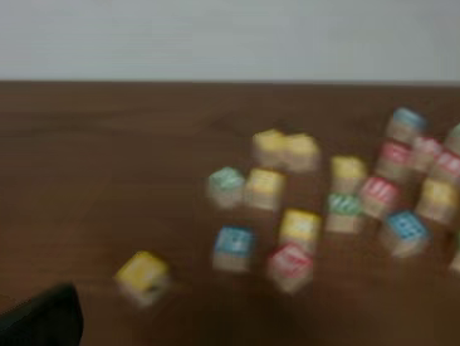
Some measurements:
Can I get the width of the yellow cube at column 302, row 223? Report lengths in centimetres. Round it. 4
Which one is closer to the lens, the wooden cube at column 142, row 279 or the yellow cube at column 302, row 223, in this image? wooden cube
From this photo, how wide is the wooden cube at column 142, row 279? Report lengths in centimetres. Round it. 4
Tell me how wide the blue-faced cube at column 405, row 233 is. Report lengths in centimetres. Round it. 4
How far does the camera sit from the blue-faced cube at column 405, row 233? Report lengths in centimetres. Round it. 41
